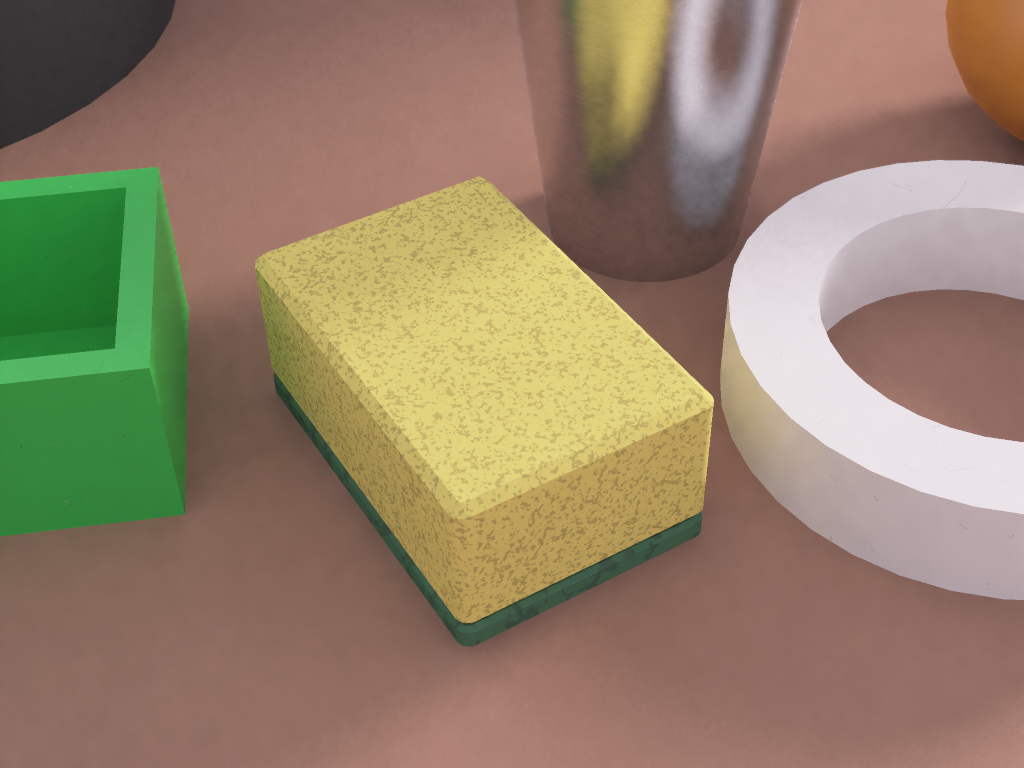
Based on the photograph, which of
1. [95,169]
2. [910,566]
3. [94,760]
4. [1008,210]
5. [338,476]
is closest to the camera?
[94,760]

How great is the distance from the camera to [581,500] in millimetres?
274

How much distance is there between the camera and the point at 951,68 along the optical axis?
433mm

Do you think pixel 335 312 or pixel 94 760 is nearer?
pixel 94 760

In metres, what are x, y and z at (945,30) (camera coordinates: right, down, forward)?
(0.129, -0.105, 0.449)

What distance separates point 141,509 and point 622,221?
127mm

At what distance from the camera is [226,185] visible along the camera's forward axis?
397mm

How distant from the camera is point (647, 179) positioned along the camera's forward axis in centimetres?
33.9

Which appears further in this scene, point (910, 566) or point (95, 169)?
point (95, 169)

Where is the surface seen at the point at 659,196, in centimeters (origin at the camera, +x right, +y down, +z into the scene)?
(3.4, -4.3, 34.3)

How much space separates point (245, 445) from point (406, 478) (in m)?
0.064

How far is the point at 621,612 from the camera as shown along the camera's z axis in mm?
290

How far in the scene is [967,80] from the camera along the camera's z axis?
15.30 inches

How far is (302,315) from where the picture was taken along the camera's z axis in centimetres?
29.9

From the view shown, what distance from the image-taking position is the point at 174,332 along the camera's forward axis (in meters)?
0.327

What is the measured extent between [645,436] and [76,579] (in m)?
0.117

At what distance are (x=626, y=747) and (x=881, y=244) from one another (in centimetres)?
13.9

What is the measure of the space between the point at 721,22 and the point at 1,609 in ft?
0.607

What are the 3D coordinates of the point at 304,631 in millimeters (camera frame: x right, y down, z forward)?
(-40, 47, 288)

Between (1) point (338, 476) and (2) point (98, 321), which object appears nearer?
(1) point (338, 476)

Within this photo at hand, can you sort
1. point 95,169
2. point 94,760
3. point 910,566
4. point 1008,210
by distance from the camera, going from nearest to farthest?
point 94,760
point 910,566
point 1008,210
point 95,169

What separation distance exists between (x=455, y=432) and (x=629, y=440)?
0.031 meters

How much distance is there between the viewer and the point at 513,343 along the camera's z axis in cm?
29.0
